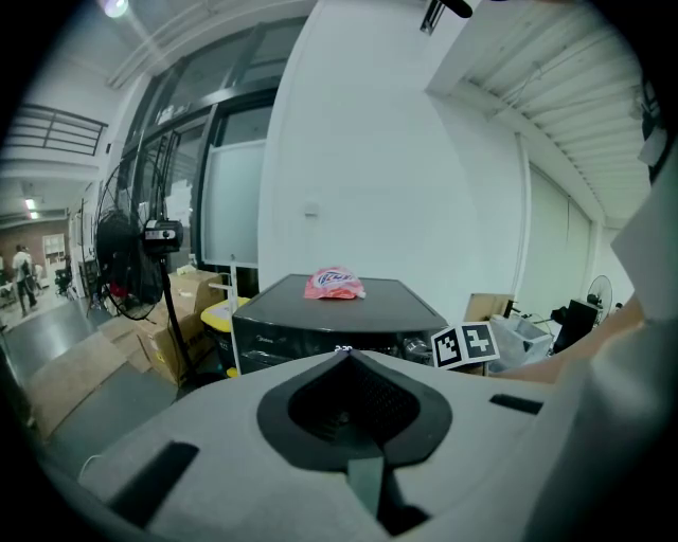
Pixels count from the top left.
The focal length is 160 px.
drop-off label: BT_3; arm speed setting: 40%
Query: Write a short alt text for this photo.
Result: Fisheye gripper view of an indoor workspace
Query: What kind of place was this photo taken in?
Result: A large indoor workshop or office
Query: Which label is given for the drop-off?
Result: The drop-off label is BT_3.
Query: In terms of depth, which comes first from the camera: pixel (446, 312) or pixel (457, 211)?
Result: pixel (457, 211)
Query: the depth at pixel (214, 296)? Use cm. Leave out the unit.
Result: 112.2
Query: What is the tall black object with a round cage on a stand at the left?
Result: A standing fan
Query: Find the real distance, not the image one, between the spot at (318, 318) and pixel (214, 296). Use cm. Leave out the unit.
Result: 125.3
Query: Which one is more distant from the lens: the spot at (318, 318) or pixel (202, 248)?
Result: pixel (202, 248)
